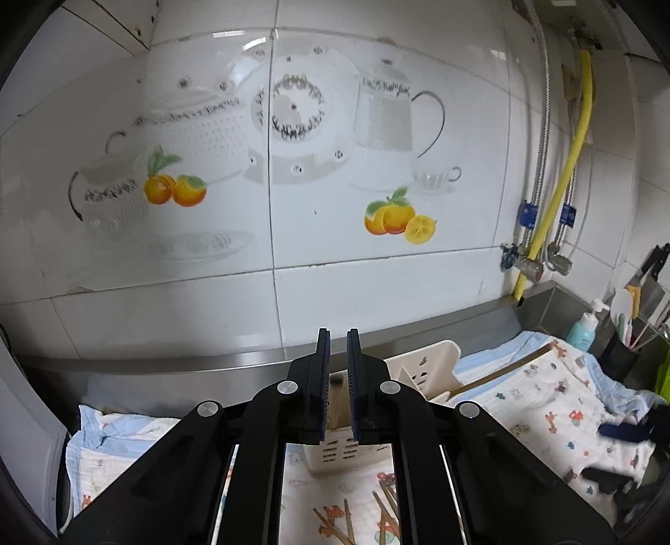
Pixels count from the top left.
How far is the spot at pixel 391,74 from me, looking through this camera? -> about 20.6 cm
Camera distance of the spot at pixel 445,134? -> about 25.4 cm
How far away does the spot at pixel 171,169 sit from the point where this was shot? -> about 18.7 cm
